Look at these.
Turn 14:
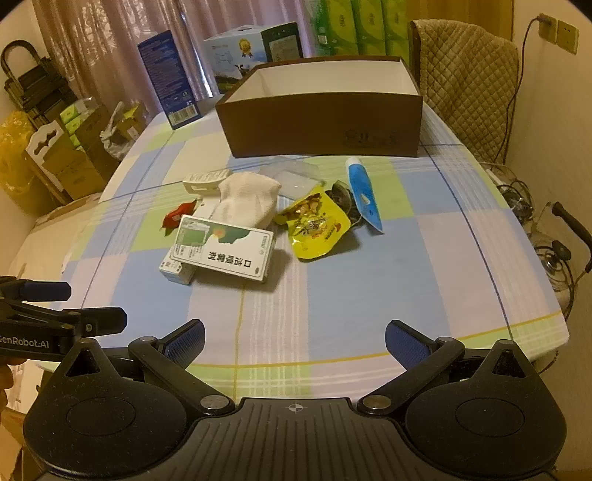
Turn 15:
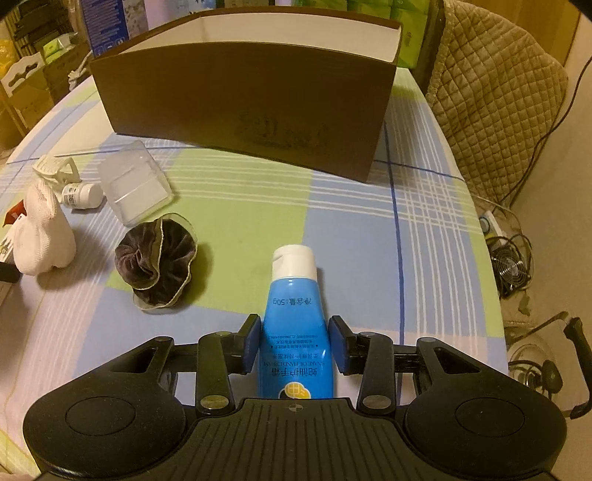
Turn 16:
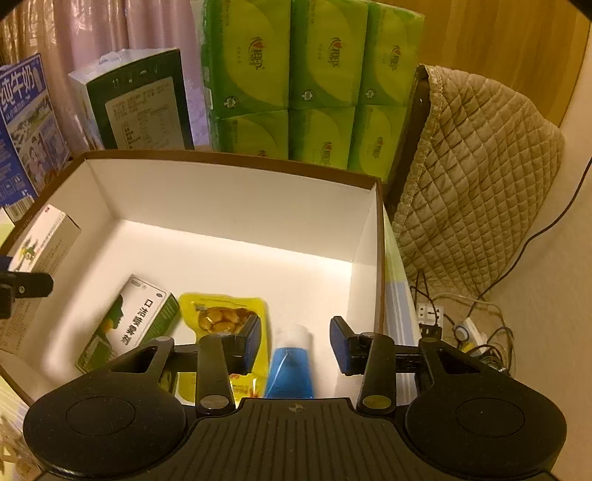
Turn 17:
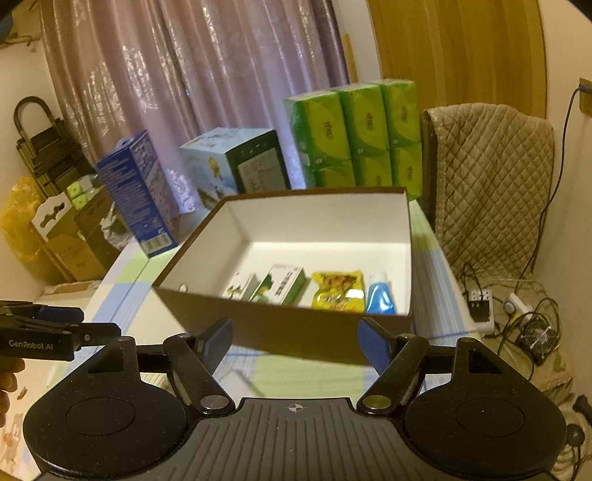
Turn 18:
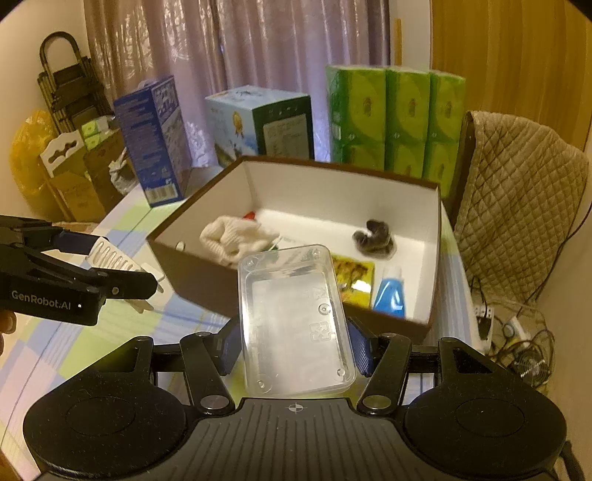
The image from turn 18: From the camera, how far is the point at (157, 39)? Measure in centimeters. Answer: 106.1 cm
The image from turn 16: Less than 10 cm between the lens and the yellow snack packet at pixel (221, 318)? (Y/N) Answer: N
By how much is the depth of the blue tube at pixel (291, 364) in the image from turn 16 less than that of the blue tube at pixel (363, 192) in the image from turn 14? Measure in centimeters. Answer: 14.7 cm
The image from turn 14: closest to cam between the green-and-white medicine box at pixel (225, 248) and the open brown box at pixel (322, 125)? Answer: The green-and-white medicine box
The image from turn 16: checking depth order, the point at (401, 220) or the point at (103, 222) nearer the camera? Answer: The point at (103, 222)
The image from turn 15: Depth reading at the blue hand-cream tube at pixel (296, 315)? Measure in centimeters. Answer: 13.4 cm
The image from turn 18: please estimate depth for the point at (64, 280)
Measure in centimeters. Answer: 9.9 cm
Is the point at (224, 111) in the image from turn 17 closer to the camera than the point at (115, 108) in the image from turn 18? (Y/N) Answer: N
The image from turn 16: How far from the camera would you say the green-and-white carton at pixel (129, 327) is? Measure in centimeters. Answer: 21.1 cm
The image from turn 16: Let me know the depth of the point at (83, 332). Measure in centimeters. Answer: 22.9 cm
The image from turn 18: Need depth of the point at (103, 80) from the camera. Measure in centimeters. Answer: 127.6 cm
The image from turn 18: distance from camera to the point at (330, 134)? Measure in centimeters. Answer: 46.3 cm
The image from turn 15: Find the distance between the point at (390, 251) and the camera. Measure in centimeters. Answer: 20.3 cm
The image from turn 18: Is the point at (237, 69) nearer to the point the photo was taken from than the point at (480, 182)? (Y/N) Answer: N
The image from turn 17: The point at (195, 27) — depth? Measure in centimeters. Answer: 98.3 cm
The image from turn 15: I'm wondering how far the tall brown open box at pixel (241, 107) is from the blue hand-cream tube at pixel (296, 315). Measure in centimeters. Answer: 18.5 cm
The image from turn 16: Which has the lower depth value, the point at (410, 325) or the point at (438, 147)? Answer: The point at (410, 325)
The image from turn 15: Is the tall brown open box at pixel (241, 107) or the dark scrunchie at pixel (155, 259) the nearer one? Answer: The dark scrunchie
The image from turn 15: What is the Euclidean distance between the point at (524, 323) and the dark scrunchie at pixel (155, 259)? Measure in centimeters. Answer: 73.8 cm
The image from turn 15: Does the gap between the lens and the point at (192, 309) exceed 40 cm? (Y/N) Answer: N
